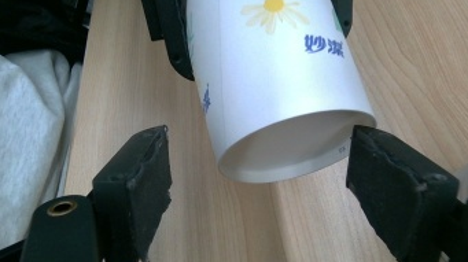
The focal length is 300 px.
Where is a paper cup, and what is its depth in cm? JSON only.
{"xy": [286, 103], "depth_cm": 8.8}
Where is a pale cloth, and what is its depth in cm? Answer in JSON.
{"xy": [10, 92], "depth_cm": 20.8}
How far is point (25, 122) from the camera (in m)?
0.200
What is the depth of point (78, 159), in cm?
20.8
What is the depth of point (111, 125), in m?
0.219
